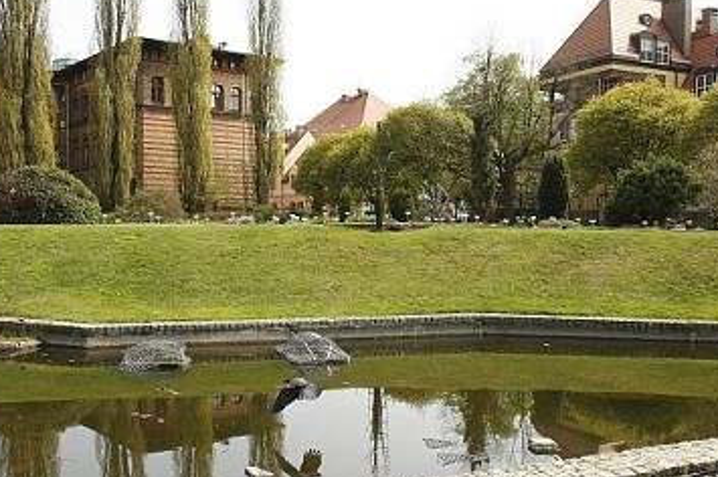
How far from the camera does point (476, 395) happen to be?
13.2 metres

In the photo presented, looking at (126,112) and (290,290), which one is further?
(126,112)

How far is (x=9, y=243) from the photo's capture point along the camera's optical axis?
2204cm

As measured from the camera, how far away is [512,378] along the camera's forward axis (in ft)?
47.7

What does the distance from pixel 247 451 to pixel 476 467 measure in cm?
272

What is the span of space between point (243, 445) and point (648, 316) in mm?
13362

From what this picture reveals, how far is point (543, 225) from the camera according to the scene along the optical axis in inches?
1373

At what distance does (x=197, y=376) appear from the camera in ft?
44.5

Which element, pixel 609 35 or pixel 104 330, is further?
pixel 609 35

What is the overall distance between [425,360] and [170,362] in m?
5.20

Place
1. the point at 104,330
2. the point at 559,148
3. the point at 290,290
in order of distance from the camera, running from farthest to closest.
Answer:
the point at 559,148 > the point at 290,290 > the point at 104,330

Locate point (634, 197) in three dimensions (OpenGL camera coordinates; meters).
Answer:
(11.40, 1.69, -34.96)

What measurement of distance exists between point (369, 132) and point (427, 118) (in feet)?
24.3

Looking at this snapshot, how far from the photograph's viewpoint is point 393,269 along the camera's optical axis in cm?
2381

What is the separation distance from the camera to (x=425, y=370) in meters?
15.1

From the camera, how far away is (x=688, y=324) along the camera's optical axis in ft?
61.9

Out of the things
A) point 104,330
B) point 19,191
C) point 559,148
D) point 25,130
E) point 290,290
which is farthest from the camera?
point 559,148

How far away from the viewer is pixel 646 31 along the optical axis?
6386 cm

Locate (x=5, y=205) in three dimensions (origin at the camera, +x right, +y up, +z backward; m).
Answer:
(-12.82, 1.23, -27.40)

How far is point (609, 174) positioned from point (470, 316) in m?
29.4

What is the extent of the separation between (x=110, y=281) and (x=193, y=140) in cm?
1976

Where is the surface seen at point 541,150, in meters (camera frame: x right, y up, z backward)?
(9.67, 4.70, -44.43)

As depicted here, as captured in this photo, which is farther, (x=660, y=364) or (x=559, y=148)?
(x=559, y=148)
